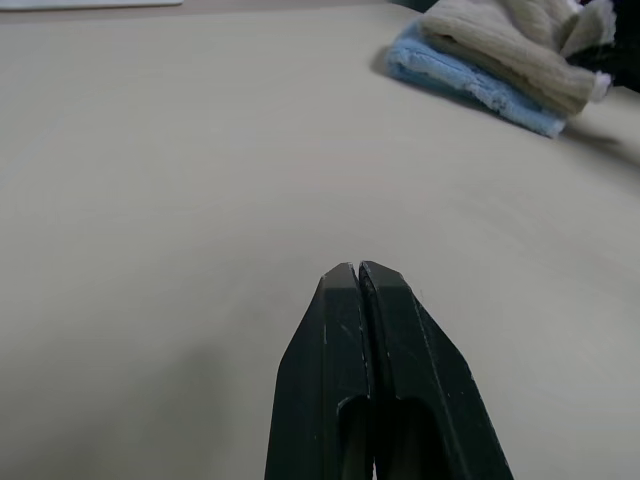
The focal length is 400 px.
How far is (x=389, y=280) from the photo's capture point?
79 mm

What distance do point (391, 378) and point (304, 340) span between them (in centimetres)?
1.6

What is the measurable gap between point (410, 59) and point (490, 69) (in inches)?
2.81

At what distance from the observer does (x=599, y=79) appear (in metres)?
0.316

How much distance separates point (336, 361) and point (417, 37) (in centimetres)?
37.8

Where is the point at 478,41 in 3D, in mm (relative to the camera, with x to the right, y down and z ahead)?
(139, -176, 344)

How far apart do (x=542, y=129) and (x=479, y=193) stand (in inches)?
5.93

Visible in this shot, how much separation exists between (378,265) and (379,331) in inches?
0.83

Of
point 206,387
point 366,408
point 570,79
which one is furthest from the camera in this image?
point 570,79

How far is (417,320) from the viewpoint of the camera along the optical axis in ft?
0.229

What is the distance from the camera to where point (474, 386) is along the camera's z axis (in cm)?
6.2

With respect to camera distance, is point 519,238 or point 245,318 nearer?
point 245,318

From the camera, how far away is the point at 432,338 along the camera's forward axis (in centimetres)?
6.8

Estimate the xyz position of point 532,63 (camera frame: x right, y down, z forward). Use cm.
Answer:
(18.1, -15.2, 33.4)

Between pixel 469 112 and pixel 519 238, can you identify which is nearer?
pixel 519 238

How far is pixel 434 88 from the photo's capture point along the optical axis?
1.218 ft

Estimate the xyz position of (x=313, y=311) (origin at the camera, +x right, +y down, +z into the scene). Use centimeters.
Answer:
(-0.1, 1.3, 7.5)

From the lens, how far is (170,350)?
0.125 metres

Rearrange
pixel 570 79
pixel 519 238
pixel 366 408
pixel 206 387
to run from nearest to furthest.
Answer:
1. pixel 366 408
2. pixel 206 387
3. pixel 519 238
4. pixel 570 79

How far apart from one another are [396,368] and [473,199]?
19.3 centimetres

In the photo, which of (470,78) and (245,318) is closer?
(245,318)

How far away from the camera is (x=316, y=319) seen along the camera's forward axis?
72 mm

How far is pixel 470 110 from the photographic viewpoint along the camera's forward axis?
34.9cm
